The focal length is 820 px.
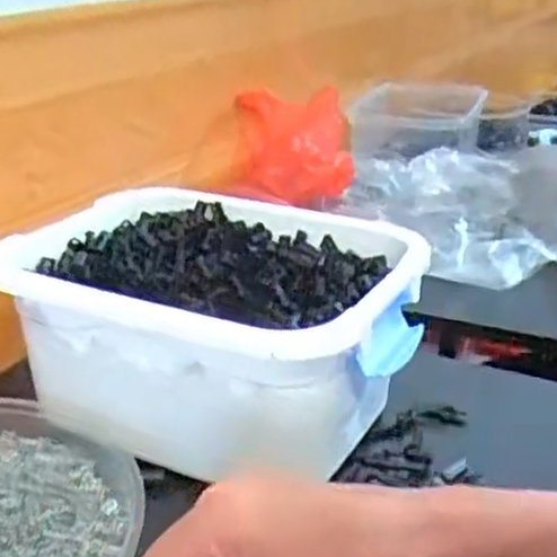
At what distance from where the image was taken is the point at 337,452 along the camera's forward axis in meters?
0.531

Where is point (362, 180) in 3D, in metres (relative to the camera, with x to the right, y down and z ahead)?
(0.096, -0.111, 0.925)

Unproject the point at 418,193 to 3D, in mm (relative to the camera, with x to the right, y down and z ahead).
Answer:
(148, -90, 859)

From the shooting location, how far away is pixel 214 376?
0.450 meters

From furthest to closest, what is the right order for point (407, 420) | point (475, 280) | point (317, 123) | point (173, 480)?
point (317, 123)
point (475, 280)
point (407, 420)
point (173, 480)

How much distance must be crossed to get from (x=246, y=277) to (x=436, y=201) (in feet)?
1.156

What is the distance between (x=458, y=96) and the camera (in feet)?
4.012

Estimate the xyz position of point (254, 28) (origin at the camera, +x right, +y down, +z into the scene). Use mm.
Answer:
(-27, -276, 898)

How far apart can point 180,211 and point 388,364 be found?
0.757 feet

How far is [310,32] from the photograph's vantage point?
1.023 m

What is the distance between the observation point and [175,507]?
495mm

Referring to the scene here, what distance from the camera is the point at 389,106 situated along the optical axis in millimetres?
1097

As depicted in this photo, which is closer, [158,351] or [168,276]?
[158,351]

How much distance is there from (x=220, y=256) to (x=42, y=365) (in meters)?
0.147

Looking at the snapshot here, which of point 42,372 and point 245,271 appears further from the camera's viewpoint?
point 245,271

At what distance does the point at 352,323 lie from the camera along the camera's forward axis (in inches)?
17.34

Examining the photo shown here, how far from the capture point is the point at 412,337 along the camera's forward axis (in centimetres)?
48.9

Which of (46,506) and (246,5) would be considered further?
(246,5)

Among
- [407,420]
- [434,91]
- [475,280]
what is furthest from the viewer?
[434,91]

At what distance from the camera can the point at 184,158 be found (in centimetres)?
79.8

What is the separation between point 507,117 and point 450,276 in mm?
641

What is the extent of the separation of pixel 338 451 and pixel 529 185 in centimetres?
46.7

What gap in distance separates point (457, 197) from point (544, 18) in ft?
6.806
